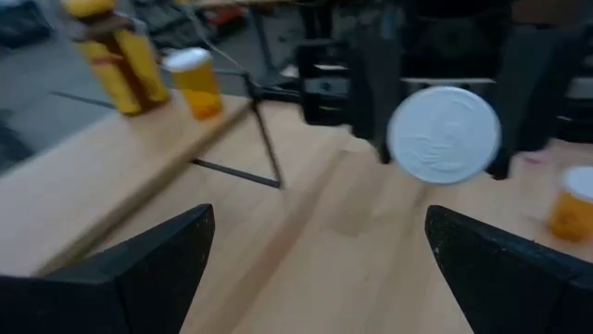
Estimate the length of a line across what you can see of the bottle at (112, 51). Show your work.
Real span ≈ 7.1 cm
Opposite edges: (90, 66), (141, 33)
Span in the image = sqrt((141 - 90)^2 + (66 - 33)^2) = 61 px
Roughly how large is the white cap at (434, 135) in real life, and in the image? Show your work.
Real span ≈ 4.3 cm
Opposite edges: (387, 135), (499, 135)
Span in the image = 499 - 387 = 112 px
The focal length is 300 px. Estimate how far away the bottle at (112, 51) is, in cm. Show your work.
Distance from the camera = focal length * real span / span in the image = 300 * 7.1 / 61 = 34.9 cm
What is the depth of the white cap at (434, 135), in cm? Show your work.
Distance from the camera = focal length * real span / span in the image = 300 * 4.3 / 112 = 11.5 cm
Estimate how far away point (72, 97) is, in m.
3.519
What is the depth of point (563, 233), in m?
0.311
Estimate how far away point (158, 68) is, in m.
0.395
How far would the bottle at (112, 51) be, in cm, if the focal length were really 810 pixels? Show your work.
Distance from the camera = focal length * real span / span in the image = 810 * 7.1 / 61 = 94.3 cm
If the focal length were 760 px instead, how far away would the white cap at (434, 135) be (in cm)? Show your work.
Distance from the camera = focal length * real span / span in the image = 760 * 4.3 / 112 = 29.2 cm
